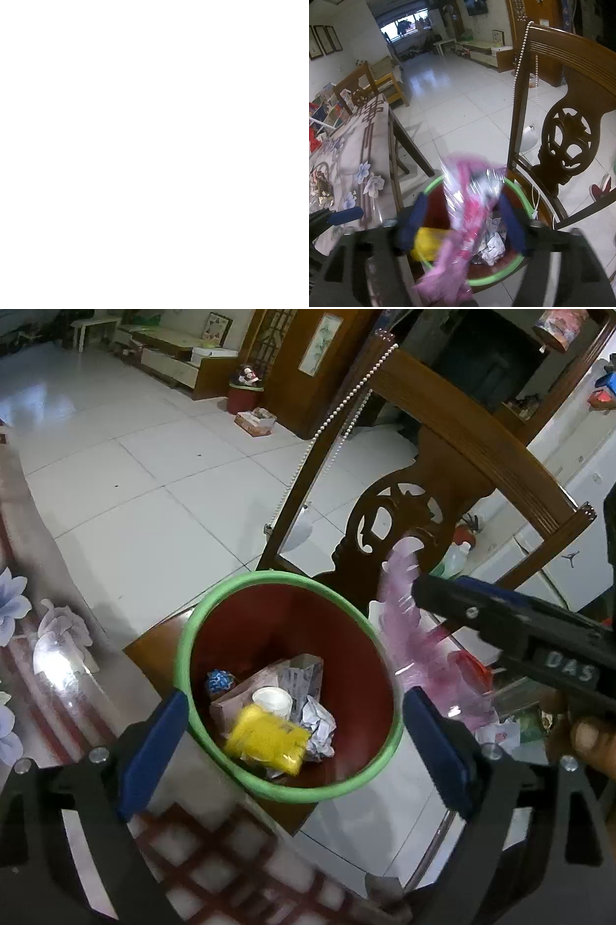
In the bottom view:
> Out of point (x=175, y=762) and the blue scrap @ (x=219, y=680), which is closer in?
Point (x=175, y=762)
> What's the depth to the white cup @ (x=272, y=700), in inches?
14.6 inches
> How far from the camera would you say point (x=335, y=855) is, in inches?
29.5 inches
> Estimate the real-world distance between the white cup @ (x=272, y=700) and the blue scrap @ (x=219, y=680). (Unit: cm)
9.6 centimeters
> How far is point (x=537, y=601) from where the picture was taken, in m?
0.161 meters
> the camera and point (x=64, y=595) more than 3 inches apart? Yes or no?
Yes
